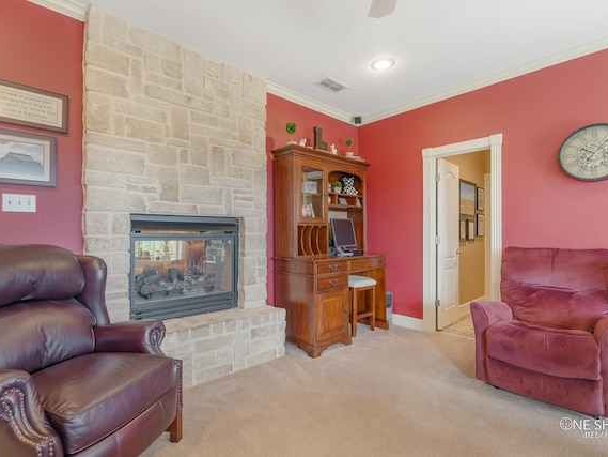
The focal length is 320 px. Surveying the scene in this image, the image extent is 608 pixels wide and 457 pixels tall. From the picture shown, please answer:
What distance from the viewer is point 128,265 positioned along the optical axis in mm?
2369

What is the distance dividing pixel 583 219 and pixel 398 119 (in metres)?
2.17

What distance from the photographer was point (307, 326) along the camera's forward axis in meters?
3.01

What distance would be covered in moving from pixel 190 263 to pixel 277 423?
1.55 meters

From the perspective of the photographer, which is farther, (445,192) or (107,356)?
(445,192)

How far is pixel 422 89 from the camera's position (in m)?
3.47

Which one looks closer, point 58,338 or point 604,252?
point 58,338

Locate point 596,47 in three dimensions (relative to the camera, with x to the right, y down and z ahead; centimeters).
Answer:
(237, -146, 258)

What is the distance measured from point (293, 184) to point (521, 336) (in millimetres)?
2199

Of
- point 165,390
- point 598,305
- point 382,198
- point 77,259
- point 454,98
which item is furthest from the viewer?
point 382,198

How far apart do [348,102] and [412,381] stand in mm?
3040

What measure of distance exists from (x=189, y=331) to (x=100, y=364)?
2.93 feet

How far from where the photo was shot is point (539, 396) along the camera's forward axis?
2056 millimetres

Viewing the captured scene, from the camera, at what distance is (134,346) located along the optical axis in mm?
1744

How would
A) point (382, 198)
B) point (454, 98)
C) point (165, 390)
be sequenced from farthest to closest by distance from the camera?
point (382, 198) > point (454, 98) > point (165, 390)

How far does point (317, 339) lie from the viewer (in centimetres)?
297

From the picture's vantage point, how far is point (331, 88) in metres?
3.44

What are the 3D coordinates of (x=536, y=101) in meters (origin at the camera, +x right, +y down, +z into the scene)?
(2.12, -1.16, 2.90)

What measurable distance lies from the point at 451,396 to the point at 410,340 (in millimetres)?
1153

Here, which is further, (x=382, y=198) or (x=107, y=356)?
(x=382, y=198)

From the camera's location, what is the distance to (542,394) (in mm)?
2039

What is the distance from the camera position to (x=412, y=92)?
3555mm

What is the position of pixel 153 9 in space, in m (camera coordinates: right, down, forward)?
(-1.04, -1.52, 2.20)
